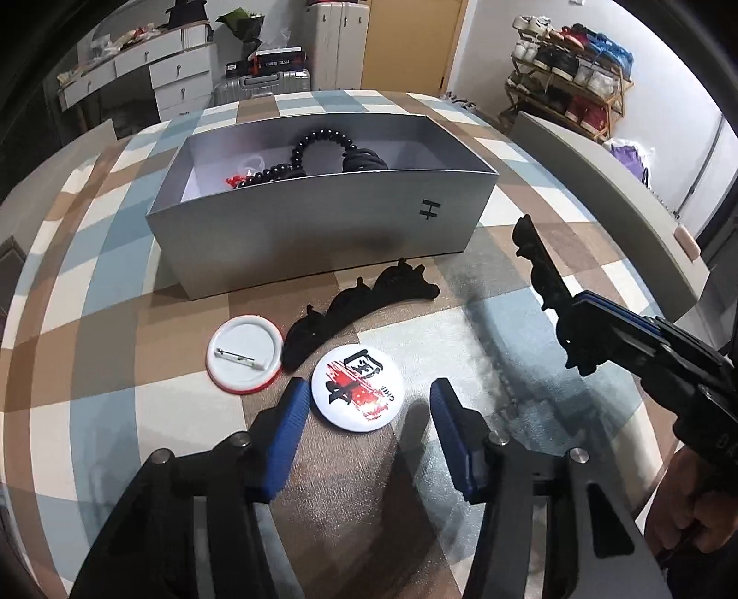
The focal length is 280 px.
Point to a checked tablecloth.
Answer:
(115, 414)

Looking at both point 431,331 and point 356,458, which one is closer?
point 356,458

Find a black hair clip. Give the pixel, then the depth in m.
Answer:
(355, 304), 0.146 m

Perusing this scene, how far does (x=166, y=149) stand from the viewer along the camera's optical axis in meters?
0.25

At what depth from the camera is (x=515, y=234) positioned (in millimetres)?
134

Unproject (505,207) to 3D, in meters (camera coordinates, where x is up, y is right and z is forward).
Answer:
(0.102, 0.129, 0.234)

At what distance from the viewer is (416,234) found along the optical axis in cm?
16.0

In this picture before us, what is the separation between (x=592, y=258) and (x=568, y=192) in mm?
144

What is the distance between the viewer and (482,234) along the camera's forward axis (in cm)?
20.4

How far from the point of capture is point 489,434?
71 mm

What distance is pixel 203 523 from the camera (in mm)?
85

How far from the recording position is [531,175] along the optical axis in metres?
0.29

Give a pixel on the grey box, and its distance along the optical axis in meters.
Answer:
(323, 239), 0.142 meters

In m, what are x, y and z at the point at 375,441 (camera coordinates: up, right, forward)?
(-0.056, 0.003, 0.118)

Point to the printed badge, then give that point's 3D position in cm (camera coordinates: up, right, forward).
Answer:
[357,386], at (-3.2, -0.5, 12.4)

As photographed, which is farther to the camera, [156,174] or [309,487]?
[156,174]

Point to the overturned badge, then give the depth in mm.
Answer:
[245,356], 126 mm

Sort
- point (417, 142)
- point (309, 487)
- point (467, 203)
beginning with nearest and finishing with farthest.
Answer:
point (309, 487) < point (467, 203) < point (417, 142)

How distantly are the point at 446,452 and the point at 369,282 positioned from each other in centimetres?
10.7

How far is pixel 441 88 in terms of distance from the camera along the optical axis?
5.798ft

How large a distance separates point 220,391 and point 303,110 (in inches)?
15.46

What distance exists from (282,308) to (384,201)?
7.8cm
